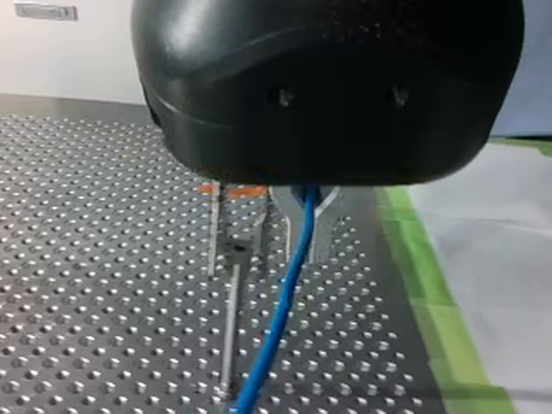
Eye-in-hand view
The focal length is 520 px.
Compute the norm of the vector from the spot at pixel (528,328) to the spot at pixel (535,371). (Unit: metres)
0.050

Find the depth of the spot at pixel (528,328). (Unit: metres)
0.445

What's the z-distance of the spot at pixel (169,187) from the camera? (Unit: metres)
0.554

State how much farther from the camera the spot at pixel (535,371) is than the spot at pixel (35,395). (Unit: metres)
0.073

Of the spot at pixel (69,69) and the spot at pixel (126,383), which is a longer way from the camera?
spot at pixel (69,69)

